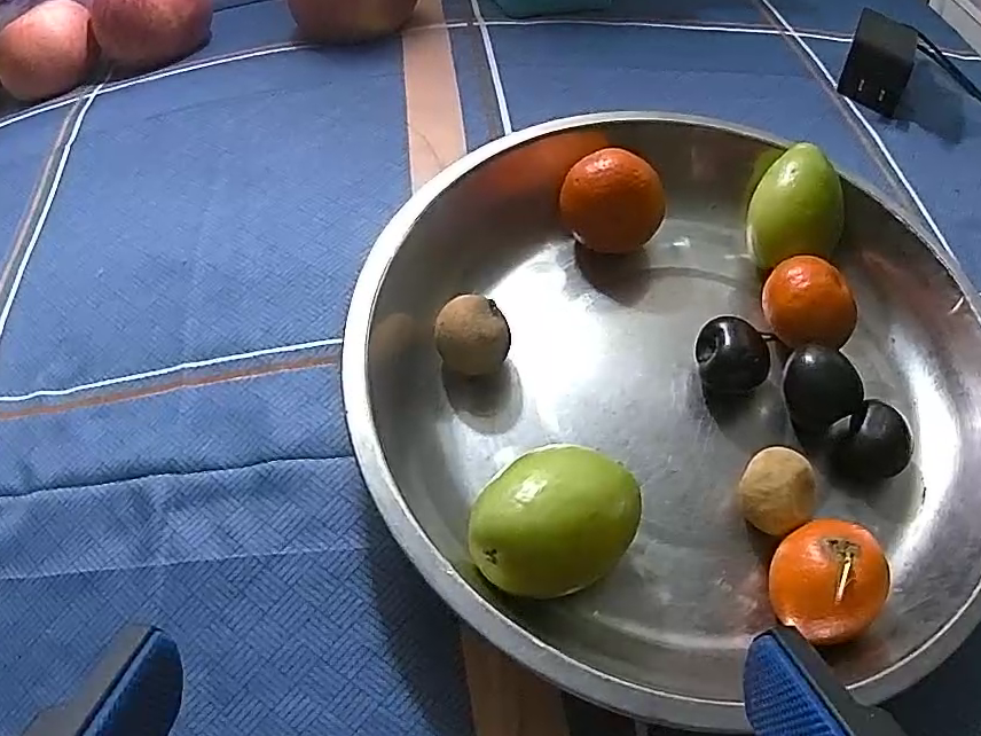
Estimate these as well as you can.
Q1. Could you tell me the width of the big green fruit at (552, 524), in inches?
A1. ~2 inches

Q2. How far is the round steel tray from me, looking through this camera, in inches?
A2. ~10 inches

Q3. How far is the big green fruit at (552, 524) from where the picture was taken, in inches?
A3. ~7 inches

